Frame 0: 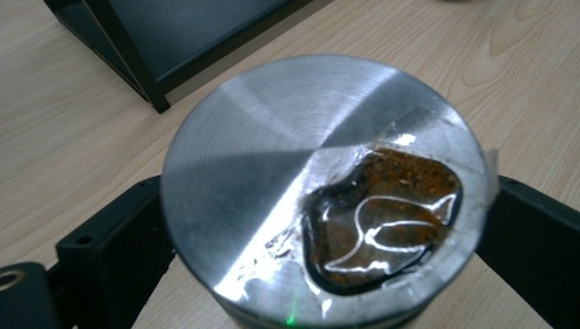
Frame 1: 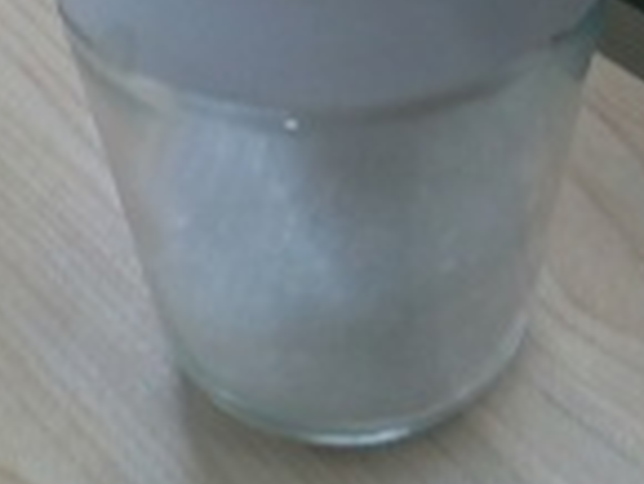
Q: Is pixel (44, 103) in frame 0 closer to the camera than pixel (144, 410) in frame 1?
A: no
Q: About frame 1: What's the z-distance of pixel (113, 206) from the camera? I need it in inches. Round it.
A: 7 inches
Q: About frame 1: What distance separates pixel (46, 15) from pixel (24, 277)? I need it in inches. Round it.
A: 3 inches
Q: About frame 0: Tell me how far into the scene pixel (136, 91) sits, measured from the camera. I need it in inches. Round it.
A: 10 inches
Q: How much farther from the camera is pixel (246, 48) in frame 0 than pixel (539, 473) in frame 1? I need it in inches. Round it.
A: 5 inches
